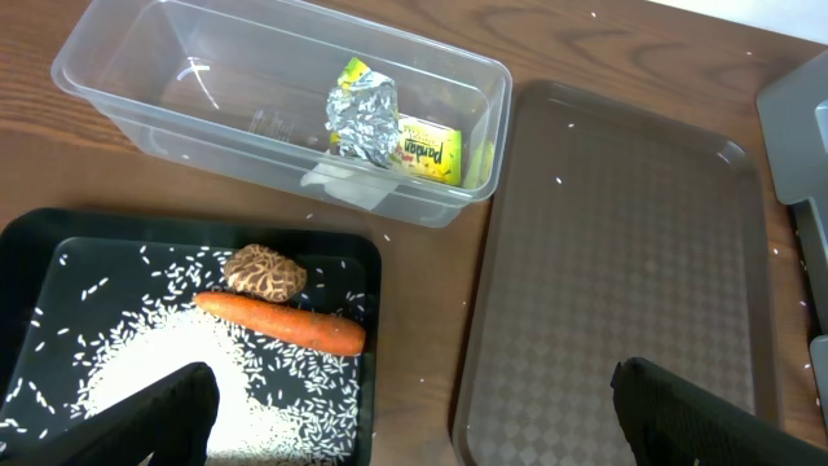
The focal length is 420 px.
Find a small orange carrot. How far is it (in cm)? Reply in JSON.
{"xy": [329, 334], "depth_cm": 32.2}
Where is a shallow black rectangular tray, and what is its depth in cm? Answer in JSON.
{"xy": [39, 233], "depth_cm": 32.0}
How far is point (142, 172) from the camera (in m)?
0.37
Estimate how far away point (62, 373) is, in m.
0.31
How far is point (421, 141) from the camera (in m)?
0.41
